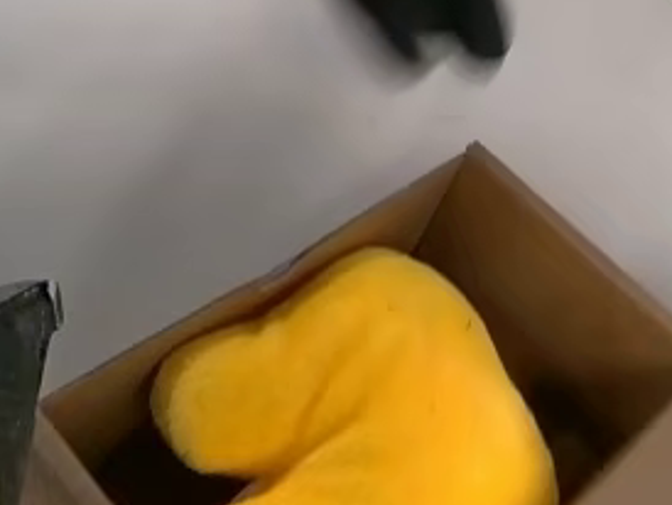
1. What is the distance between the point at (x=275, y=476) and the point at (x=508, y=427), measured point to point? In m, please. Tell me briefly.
Taking depth into account, the point at (x=275, y=476) and the point at (x=508, y=427) are 0.056 m apart.
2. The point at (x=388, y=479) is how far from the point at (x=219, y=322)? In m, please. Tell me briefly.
The estimated distance from the point at (x=388, y=479) to the point at (x=219, y=322) is 0.057 m.
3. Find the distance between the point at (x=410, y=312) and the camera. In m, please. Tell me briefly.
The z-distance from the camera to the point at (x=410, y=312) is 0.237 m.
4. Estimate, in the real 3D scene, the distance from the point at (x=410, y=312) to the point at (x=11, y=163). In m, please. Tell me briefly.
Going straight from the point at (x=410, y=312) to the point at (x=11, y=163) covers 0.163 m.
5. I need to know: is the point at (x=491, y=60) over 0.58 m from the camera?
no
